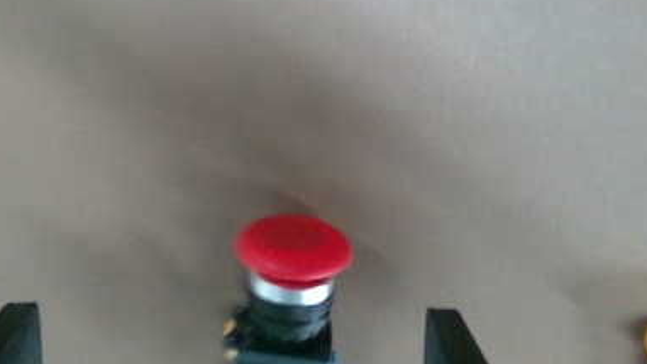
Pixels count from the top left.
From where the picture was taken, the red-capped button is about 21.8 cm away.
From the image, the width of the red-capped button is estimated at 3.7 cm.
